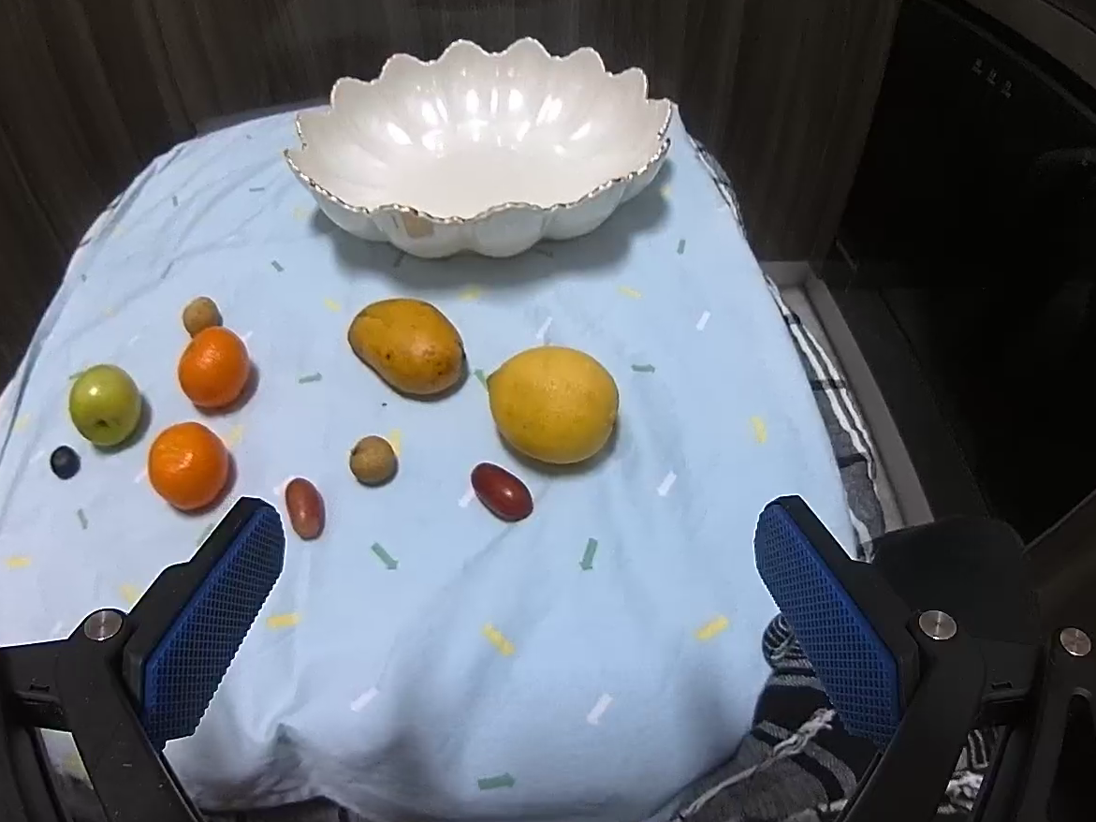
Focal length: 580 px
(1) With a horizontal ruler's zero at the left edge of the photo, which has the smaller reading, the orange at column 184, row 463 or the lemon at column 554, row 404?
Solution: the orange
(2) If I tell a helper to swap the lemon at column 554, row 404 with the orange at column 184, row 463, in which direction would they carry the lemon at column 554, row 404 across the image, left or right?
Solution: left
